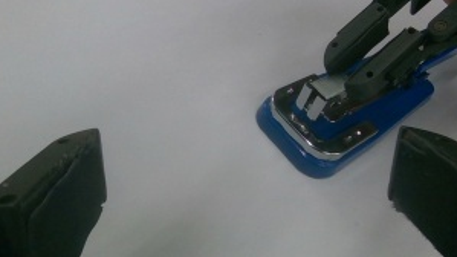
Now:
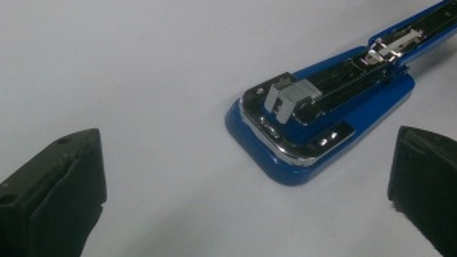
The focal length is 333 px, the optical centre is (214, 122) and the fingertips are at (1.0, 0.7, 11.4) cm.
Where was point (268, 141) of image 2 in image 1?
[298, 136]
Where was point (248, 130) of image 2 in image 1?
[278, 126]
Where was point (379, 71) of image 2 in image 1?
[401, 75]
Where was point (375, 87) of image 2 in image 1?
[397, 91]
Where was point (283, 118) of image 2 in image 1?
[313, 115]
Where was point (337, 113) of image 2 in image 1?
[361, 113]
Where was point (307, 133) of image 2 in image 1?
[334, 130]
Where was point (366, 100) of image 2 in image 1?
[388, 102]
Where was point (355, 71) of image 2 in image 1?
[377, 74]
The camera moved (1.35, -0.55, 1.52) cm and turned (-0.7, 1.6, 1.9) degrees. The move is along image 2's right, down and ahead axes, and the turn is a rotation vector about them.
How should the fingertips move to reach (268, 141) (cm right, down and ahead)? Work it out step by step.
Same point in image 1: (298, 136)
Lens distortion: small
With the camera's turn undone = (298, 136) rotated by (0.7, -1.6, -1.9) degrees = (288, 129)
Disparity in x = 288 - 268 = 20 px
Pixels from centre = 288 - 214 = 74 px
Depth = (focal length * move right - pixels from centre * move ahead) / disparity = (333 * 1.35 - 74 * 1.52) / 20 = (449.55 - 112.48) / 20 = 337.07 / 20 = 16.9 cm
Right of the camera = (x - centre x) * depth / focal length = (268 - 214) * 16.9 / 333 = 2.7 cm
Down from the camera = (y - centre y) * depth / focal length = (141 - 122) * 16.9 / 333 = 1.0 cm
From the fingertips = (right, down, depth) - fingertips = (2.7, 1.0, 16.9) - (1.0, 0.7, 11.4) = (1.7, 0.3, 5.5) cm
Would closing now pinch that exact spot? no
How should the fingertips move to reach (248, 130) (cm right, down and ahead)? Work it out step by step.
Same point in image 1: (278, 126)
Lens distortion: small
With the camera's turn undone = (278, 126) rotated by (0.7, -1.6, -1.9) degrees = (268, 120)
Disparity in x = 268 - 248 = 20 px
Pixels from centre = 268 - 214 = 54 px
Depth = (focal length * move right - pixels from centre * move ahead) / disparity = (333 * 1.35 - 54 * 1.52) / 20 = (449.55 - 82.08) / 20 = 367.47 / 20 = 18.4 cm
Right of the camera = (x - centre x) * depth / focal length = (248 - 214) * 18.4 / 333 = 1.9 cm
Down from the camera = (y - centre y) * depth / focal length = (130 - 122) * 18.4 / 333 = 0.4 cm
From the fingertips = (right, down, depth) - fingertips = (1.9, 0.4, 18.4) - (1.0, 0.7, 11.4) = (0.9, -0.3, 7.0) cm
Would closing now pinch that exact spot? no
